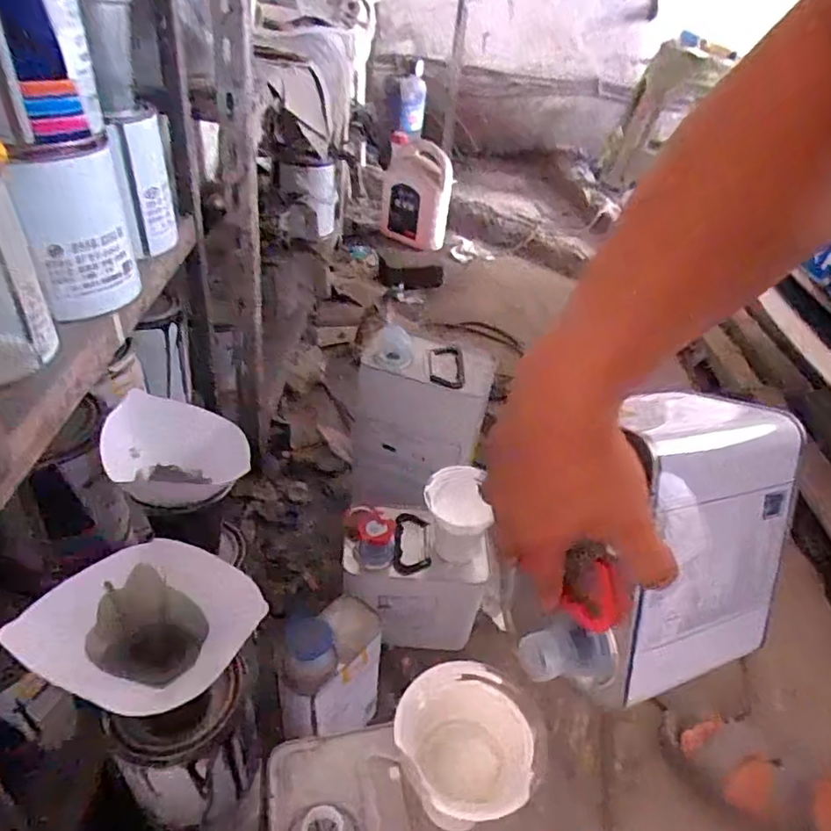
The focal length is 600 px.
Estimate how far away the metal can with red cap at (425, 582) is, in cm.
76.8
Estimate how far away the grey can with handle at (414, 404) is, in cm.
86.5
